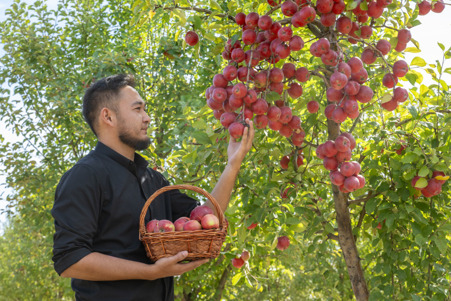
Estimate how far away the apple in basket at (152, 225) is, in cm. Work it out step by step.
Edges: (154, 219), (148, 232)
Physical span ≈ 5.8 cm
Apparent span = sqrt((154 - 148)^2 + (232 - 219)^2) = 14 px
Focal length ≈ 370 px
Depth = focal length * physical span / apparent span = 370 * 5.8 / 14 = 153.3 cm
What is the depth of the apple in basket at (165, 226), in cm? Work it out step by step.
Edges: (153, 228), (174, 227)
Physical span ≈ 8.2 cm
Apparent span = sqrt((174 - 153)^2 + (228 - 227)^2) = 21 px
Depth = focal length * physical span / apparent span = 370 * 8.2 / 21 = 144.5 cm
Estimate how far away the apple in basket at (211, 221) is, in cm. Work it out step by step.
Edges: (201, 222), (219, 221)
Physical span ≈ 7.6 cm
Apparent span = sqrt((219 - 201)^2 + (222 - 221)^2) = 18 px
Depth = focal length * physical span / apparent span = 370 * 7.6 / 18 = 156.2 cm
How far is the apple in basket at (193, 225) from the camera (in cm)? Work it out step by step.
Edges: (183, 225), (201, 225)
Physical span ≈ 7.3 cm
Apparent span = 201 - 183 = 18 px
Depth = focal length * physical span / apparent span = 370 * 7.3 / 18 = 150.1 cm
